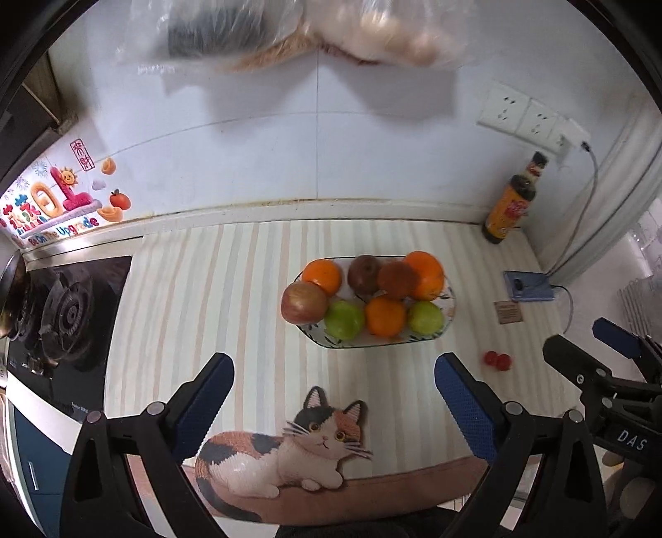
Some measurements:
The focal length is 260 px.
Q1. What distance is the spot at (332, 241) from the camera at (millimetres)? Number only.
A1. 487

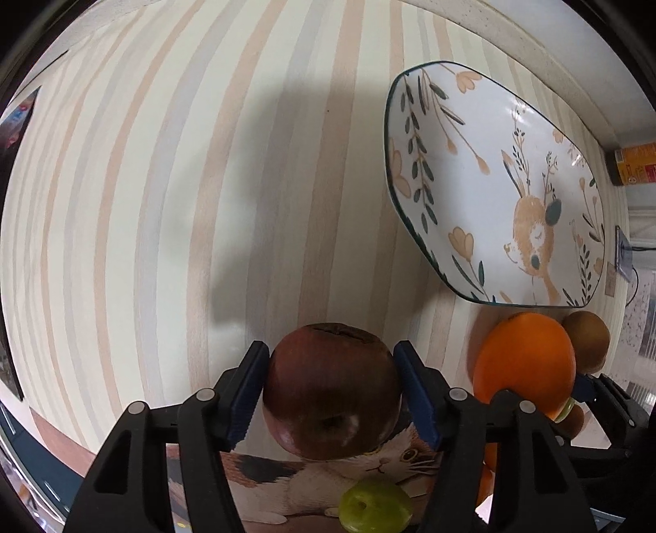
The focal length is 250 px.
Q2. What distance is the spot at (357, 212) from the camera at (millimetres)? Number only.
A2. 132

